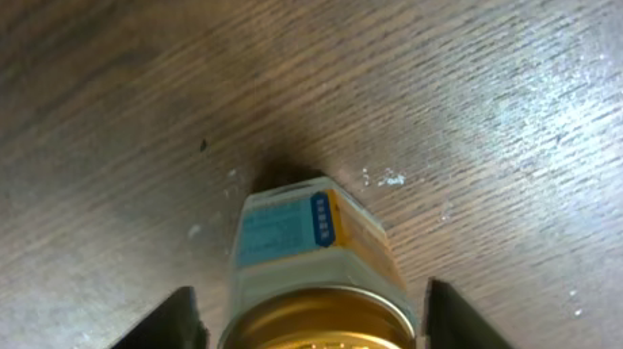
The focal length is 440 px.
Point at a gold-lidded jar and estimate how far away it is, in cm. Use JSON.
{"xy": [320, 341], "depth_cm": 7.1}
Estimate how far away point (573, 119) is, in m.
0.113
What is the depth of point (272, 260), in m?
0.089
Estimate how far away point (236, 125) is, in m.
0.110
